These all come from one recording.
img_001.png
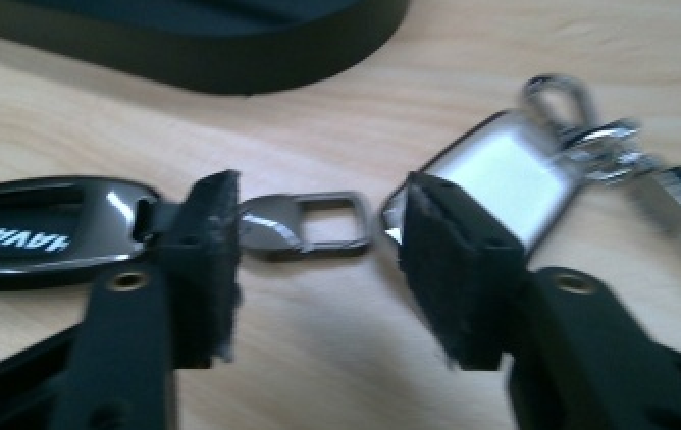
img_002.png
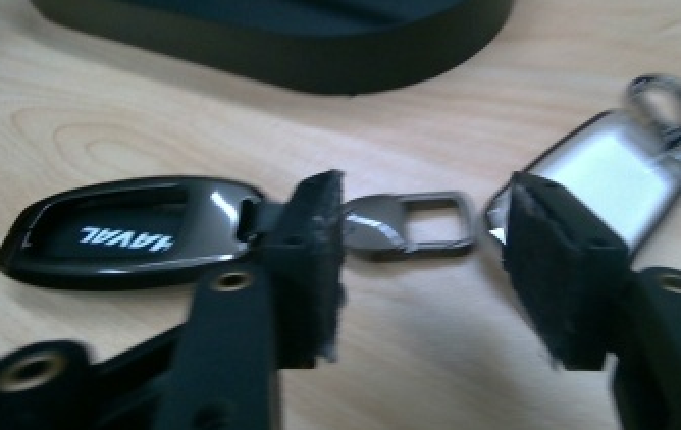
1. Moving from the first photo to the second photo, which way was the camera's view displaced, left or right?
left
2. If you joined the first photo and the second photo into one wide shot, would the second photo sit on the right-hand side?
no
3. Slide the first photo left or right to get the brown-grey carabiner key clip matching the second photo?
right
